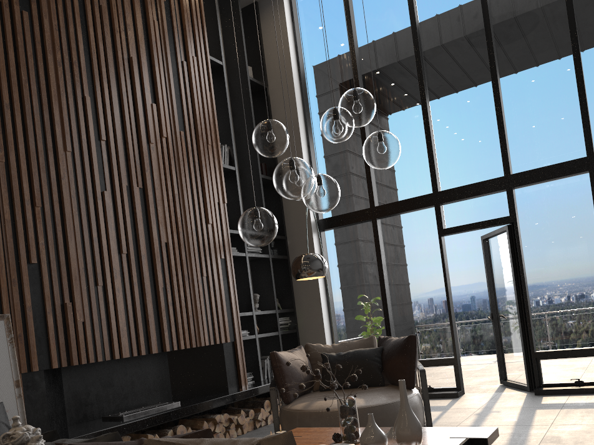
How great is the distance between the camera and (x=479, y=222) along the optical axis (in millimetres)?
6509

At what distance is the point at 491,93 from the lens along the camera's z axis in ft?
22.0

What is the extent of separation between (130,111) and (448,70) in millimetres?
3859

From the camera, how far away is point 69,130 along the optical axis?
16.1ft

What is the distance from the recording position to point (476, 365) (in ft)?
30.4

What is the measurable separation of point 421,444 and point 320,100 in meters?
5.86

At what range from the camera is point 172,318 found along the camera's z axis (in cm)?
538

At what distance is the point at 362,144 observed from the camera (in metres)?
7.45

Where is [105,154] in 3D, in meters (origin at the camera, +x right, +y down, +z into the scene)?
(-1.75, -0.60, 5.17)

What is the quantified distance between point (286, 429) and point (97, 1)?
4.33 meters

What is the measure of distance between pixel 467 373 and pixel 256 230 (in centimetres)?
645

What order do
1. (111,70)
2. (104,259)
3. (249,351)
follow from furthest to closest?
(249,351) > (111,70) > (104,259)

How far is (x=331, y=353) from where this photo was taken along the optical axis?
5.61 m

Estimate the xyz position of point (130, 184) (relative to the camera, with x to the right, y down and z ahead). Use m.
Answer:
(-1.59, -0.35, 5.35)

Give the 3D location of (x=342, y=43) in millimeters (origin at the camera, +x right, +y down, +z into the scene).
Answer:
(628, -2394, 7878)

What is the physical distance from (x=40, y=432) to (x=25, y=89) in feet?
12.9

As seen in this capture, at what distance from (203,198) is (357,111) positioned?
10.8 feet

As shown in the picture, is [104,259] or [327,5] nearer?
[104,259]

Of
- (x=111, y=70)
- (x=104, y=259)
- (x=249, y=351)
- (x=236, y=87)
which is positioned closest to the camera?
(x=104, y=259)

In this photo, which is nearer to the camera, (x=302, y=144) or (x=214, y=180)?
(x=214, y=180)

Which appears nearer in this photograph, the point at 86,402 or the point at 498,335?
the point at 86,402

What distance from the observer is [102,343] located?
183 inches

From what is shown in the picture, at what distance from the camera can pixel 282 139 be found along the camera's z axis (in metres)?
3.56
